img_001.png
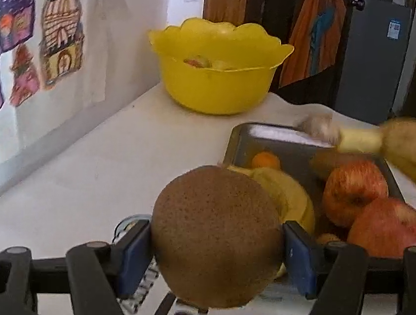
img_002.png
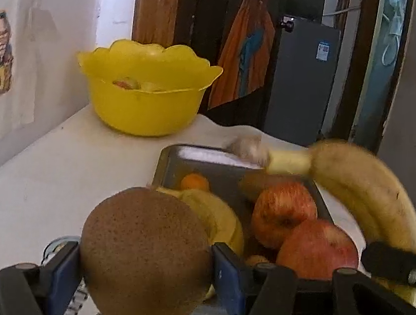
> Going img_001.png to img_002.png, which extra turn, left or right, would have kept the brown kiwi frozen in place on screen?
left
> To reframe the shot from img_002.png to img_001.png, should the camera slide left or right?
left
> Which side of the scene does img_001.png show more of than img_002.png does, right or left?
left
